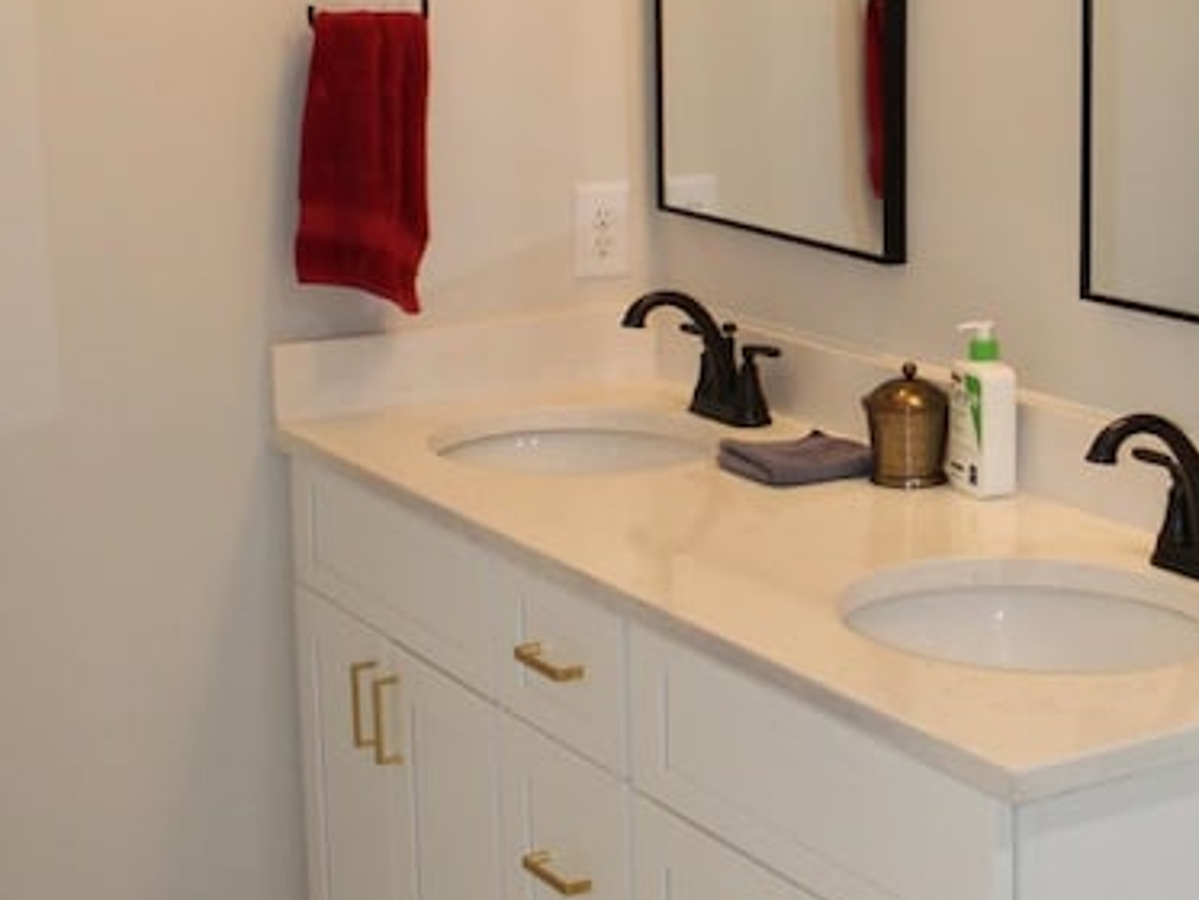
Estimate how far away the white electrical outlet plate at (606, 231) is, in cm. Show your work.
Edges: (602, 183), (603, 280)
Physical span ≈ 13.0 cm
Span in pixels = sqrt((603 - 602)^2 + (280 - 183)^2) = 97 px
Focal length ≈ 2490 px
Distance from the camera = focal length * physical span / span in pixels = 2490 * 13.0 / 97 = 333.7 cm
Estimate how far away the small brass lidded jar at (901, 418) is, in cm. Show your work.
Edges: (905, 363), (905, 490)
Physical span ≈ 14.0 cm
Span in pixels = 490 - 363 = 127 px
Distance from the camera = focal length * physical span / span in pixels = 2490 * 14.0 / 127 = 274.5 cm
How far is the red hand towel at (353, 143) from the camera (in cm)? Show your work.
Edges: (370, 9), (359, 295)
Physical span ≈ 34.3 cm
Span in pixels = sqrt((370 - 359)^2 + (295 - 9)^2) = 286 px
Distance from the camera = focal length * physical span / span in pixels = 2490 * 34.3 / 286 = 298.6 cm
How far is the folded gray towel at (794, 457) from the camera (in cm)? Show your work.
Edges: (719, 466), (869, 454)
Physical span ≈ 16.8 cm
Span in pixels = sqrt((869 - 719)^2 + (466 - 454)^2) = 150 px
Distance from the camera = focal length * physical span / span in pixels = 2490 * 16.8 / 150 = 278.9 cm
